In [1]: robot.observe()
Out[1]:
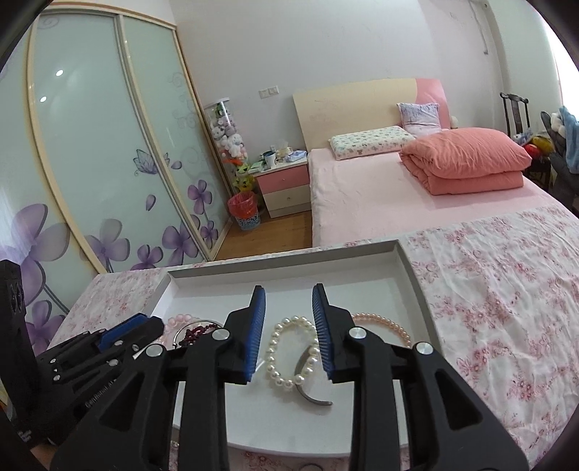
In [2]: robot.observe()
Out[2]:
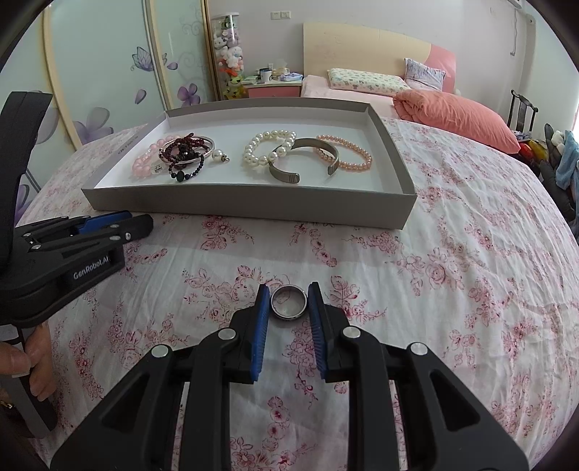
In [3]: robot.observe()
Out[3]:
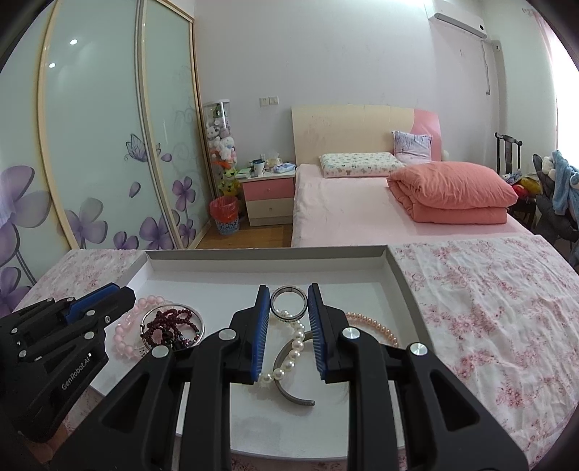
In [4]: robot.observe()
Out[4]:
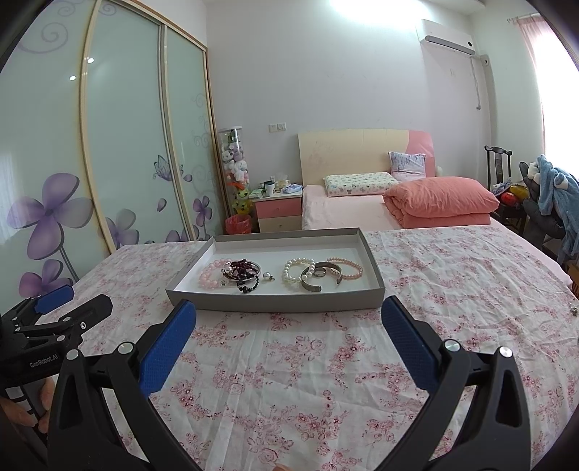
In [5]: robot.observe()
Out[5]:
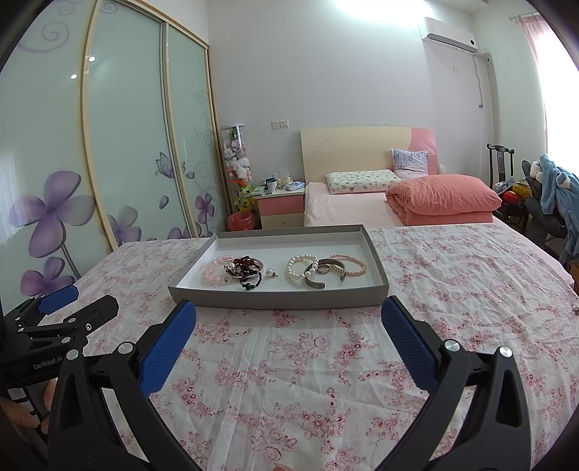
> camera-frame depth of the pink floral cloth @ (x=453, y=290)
~0.26m
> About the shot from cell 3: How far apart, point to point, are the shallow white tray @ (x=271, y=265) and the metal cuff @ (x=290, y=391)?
~0.15m
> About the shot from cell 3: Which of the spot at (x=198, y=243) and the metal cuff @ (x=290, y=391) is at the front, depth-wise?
the metal cuff @ (x=290, y=391)
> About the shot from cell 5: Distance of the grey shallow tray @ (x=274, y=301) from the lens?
~0.29m
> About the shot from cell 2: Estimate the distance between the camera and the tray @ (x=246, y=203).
~0.15m
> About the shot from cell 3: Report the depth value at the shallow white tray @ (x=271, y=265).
~0.26m
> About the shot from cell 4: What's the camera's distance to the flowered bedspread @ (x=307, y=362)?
~0.21m
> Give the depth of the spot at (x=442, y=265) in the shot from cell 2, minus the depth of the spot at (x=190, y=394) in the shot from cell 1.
0.09m
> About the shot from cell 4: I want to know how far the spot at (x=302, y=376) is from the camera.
~0.20m
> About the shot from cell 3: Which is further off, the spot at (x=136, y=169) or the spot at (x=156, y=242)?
the spot at (x=156, y=242)
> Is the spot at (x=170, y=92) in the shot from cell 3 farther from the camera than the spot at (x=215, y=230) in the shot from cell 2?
yes
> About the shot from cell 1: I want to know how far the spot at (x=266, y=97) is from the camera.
~1.76m
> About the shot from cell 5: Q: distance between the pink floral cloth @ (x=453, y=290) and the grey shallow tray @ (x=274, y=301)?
~0.27m
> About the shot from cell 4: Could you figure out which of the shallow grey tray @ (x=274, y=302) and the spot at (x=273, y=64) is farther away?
the spot at (x=273, y=64)
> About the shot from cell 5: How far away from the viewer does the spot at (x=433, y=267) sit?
~0.32m
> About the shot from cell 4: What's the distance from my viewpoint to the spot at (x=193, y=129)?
~1.72m
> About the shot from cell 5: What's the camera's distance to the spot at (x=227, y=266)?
~0.38m
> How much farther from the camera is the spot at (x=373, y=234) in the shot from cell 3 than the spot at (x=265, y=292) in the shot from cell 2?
0.79m
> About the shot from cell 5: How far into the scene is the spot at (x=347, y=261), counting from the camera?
~0.38m
